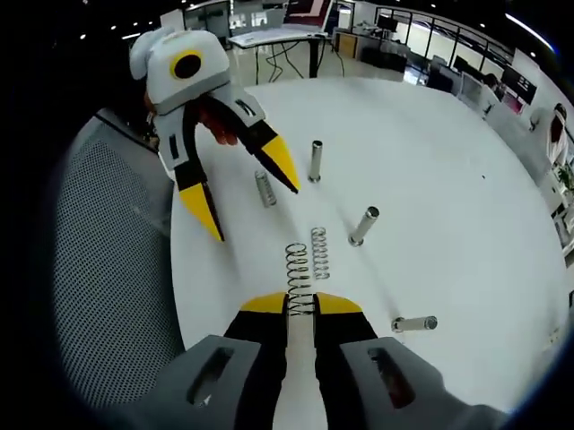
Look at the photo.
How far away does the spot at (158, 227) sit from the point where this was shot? approx. 8.4 inches
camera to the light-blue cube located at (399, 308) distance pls no light-blue cube in this image
